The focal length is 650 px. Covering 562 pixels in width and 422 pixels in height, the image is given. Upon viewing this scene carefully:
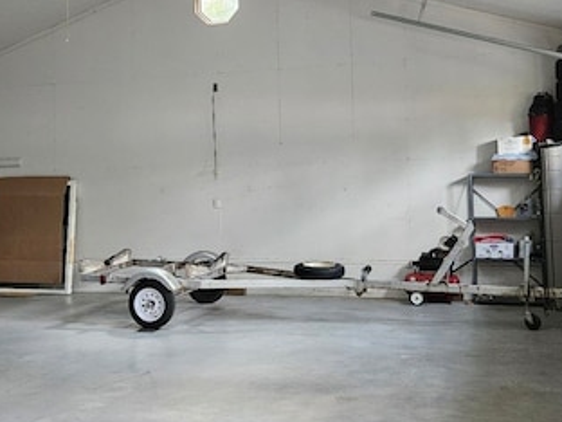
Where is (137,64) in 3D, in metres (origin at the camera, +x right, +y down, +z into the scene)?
(-1.86, -1.91, 8.17)

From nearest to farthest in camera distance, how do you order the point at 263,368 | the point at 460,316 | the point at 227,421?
the point at 227,421
the point at 263,368
the point at 460,316

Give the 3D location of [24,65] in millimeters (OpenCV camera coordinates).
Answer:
(-3541, -1994, 8586)

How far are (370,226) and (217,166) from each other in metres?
1.99

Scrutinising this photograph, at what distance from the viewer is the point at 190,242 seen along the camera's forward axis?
815 centimetres

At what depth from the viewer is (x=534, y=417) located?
12.4 feet

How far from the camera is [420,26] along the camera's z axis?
700 cm

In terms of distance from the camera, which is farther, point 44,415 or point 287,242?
point 287,242

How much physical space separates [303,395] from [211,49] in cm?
499

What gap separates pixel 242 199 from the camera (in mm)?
7944

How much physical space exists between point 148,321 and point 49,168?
11.8 feet

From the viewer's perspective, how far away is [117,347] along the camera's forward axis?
17.8ft

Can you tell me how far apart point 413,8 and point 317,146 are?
75.9 inches

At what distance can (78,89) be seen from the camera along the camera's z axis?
8415 millimetres

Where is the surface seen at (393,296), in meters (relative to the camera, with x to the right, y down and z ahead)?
(1.24, 0.93, 7.46)

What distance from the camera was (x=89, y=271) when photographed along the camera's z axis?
6208 mm

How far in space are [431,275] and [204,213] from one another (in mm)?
2798

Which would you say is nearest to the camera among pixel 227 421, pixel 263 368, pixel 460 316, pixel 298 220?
pixel 227 421

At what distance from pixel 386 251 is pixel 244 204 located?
1.77 meters

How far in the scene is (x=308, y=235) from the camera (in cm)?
778

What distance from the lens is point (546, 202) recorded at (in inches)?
262

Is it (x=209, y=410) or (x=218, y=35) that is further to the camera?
(x=218, y=35)

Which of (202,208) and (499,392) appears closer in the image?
(499,392)
